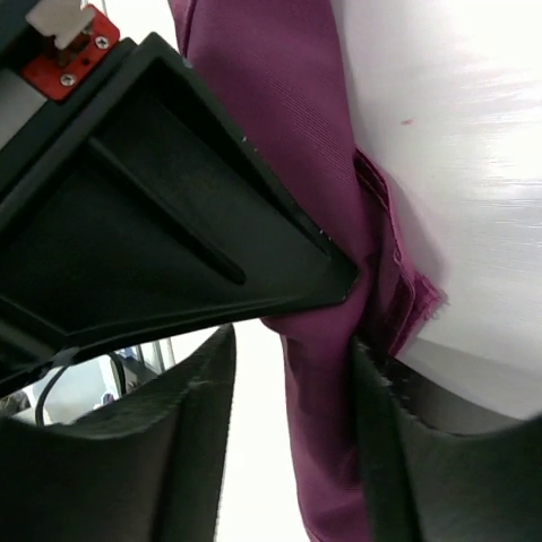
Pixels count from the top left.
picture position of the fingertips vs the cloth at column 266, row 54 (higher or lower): Lower.
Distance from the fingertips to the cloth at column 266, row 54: 3.3 inches.
